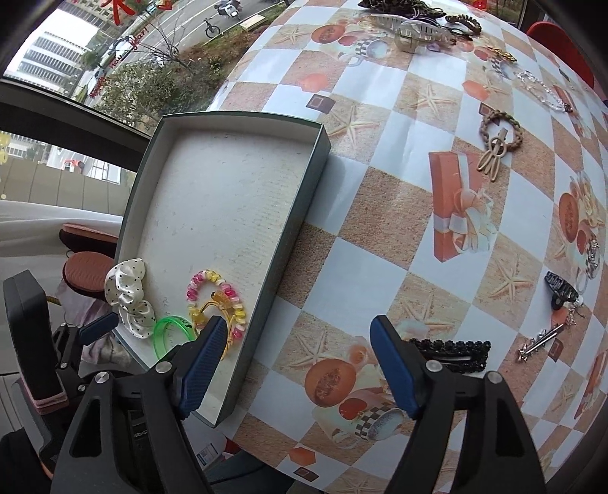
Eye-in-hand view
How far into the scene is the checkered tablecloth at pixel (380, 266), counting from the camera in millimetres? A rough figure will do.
178 millimetres.
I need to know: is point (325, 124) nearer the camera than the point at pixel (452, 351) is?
Nope.
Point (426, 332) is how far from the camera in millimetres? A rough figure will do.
163 millimetres.
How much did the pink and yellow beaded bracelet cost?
The photo can't show what the bracelet cost.
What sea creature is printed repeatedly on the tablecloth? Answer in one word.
Starfish
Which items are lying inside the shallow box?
The box holds a white scrunchie, a green ring-shaped band, and a pink and yellow beaded bracelet with a golden band.
